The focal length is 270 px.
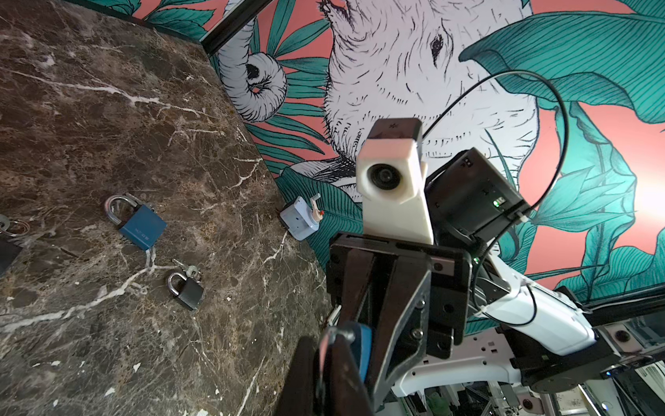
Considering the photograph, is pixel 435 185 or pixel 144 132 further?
pixel 144 132

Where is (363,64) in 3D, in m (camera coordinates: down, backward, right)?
(-0.325, -0.637, 0.073)

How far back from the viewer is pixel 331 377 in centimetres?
7.6

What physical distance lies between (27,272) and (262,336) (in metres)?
0.315

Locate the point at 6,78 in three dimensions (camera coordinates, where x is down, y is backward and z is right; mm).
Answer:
(-130, -266, -353)

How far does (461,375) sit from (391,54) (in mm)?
610

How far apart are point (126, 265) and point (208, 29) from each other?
1.976ft

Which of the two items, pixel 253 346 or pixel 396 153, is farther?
pixel 253 346

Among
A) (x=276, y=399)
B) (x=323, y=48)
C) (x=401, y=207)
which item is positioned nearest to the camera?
(x=401, y=207)

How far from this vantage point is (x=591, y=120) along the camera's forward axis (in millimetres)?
571

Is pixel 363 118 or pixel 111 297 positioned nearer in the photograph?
pixel 111 297

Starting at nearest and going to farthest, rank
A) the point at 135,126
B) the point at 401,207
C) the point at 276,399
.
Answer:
the point at 401,207
the point at 135,126
the point at 276,399

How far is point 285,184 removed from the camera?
776mm

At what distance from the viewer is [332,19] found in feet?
2.046

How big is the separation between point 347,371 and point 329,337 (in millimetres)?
15

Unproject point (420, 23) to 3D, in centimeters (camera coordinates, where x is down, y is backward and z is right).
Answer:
(-38.4, -58.8, 19.4)

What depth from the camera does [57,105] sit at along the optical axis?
30.1 cm

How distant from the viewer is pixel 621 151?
1.897ft

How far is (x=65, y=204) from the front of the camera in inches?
10.82

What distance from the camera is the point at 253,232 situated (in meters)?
0.541

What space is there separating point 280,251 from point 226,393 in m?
0.275

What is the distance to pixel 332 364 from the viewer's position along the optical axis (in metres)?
0.080

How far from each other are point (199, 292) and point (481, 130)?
2.126ft
